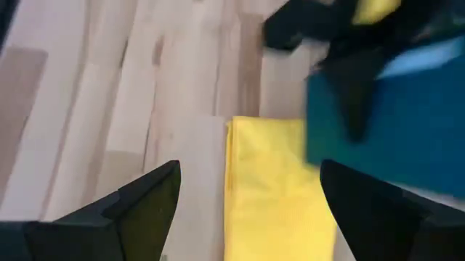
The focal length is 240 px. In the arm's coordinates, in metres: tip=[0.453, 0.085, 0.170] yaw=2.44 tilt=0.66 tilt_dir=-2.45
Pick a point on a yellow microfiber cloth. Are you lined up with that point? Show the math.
Yellow microfiber cloth: at (280, 190)
Spot straight below the gripper: (220, 189)
Offset right in the picture ≈ 0.066 m
Offset up in the picture ≈ -0.001 m
Picture right, in the arm's axes = (cos(yaw), sin(yaw)) = (cos(2.44), sin(2.44)) = (-0.764, 0.645)
Picture up, in the arm's axes = (-sin(yaw), cos(yaw)) = (-0.645, -0.764)
Move = offset right · picture right + offset up · picture up = 0.066 · (-0.764, 0.645) + (-0.001) · (-0.645, -0.764) = (-0.050, 0.043) m
New position = tip + move = (0.453, 0.085) + (-0.050, 0.043) = (0.403, 0.128) m
Length of the move = √((-0.050)² + 0.043²) = 0.066 m
Lined up (within 0.02 m)? 0.066 ≥ 0.02, so no
